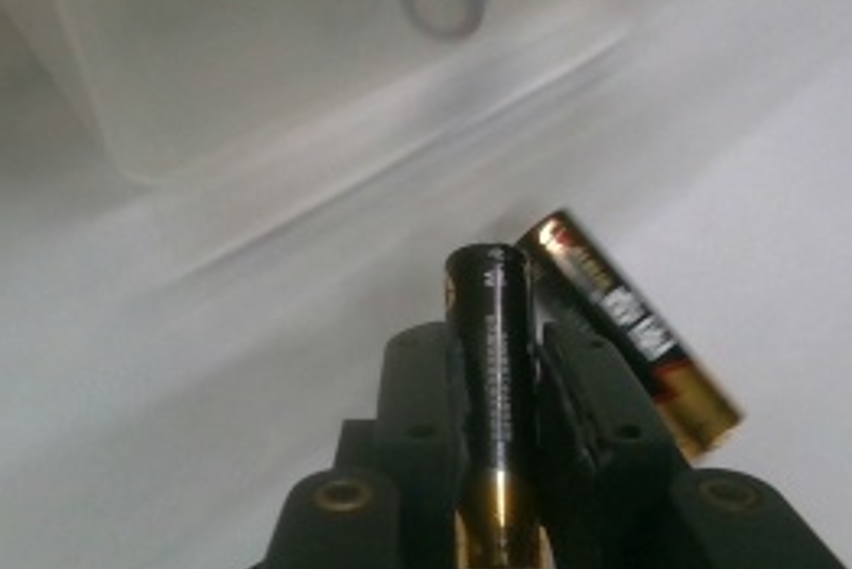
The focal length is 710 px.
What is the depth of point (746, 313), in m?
0.14
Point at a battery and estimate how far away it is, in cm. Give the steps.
Position in the image: (590, 300)
Endpoints: (531, 233), (719, 440)
Size in pixels = √((719 − 531)² + (440 − 233)²) = 280 px
Actual size ≈ 4.8 cm
Depth = focal length × actual size ÷ size in pixels = 710 × 4.8 ÷ 280 = 12.2 cm
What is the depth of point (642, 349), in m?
0.12
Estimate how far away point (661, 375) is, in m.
0.12
